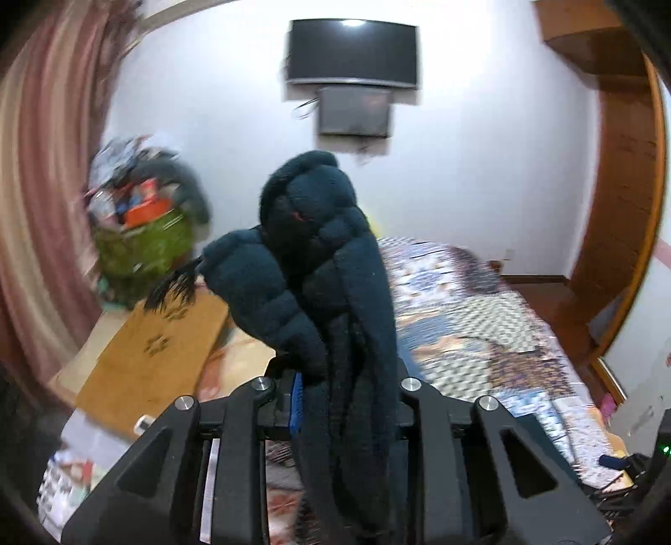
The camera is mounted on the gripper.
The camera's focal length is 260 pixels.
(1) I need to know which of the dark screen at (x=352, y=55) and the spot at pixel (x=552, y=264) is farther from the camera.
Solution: spot at pixel (x=552, y=264)
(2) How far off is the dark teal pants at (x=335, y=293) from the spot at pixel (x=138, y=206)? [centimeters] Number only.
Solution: 145.7
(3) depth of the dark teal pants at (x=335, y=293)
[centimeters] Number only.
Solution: 8.1
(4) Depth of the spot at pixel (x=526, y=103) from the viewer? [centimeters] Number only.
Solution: 111.5
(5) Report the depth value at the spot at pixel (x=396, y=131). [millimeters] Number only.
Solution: 1295
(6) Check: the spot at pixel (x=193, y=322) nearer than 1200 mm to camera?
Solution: Yes.
